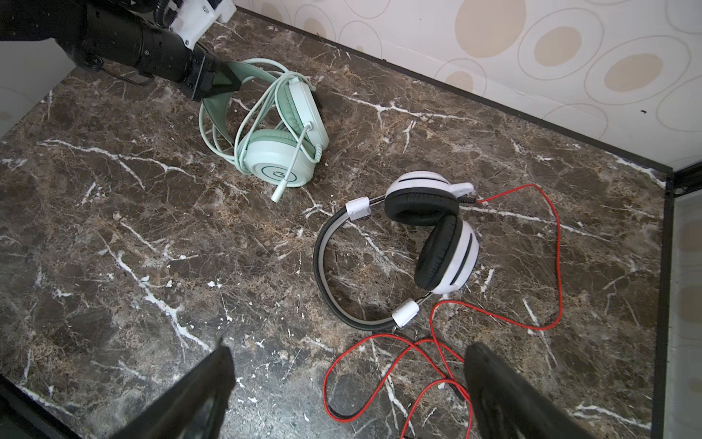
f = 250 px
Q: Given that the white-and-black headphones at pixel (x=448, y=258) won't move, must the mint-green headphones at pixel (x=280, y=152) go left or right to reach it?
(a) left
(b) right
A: (b)
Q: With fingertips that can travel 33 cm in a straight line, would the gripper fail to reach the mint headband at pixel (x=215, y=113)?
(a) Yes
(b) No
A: (a)
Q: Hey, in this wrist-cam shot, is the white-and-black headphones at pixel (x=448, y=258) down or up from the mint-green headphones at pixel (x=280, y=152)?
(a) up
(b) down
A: (b)
